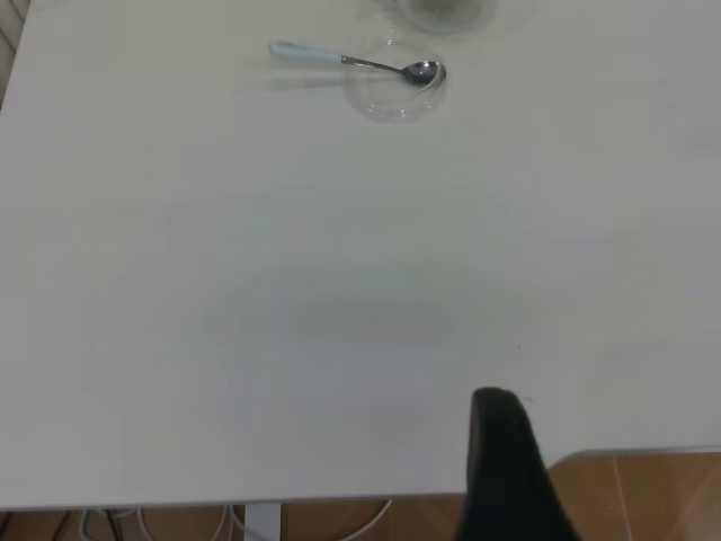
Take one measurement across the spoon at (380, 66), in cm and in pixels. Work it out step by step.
Physical span ≈ 15.1 cm
Edge pixels: (271, 52), (445, 75)
Span in pixels = sqrt((445 - 271)^2 + (75 - 52)^2) = 176 px
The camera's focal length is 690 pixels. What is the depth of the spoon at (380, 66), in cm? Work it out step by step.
Distance from the camera = focal length * physical span / span in pixels = 690 * 15.1 / 176 = 59.2 cm
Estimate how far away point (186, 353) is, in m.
0.485
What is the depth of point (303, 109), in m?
0.578
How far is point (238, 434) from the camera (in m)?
0.460
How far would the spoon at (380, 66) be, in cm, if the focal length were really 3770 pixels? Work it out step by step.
Distance from the camera = focal length * physical span / span in pixels = 3770 * 15.1 / 176 = 323.4 cm
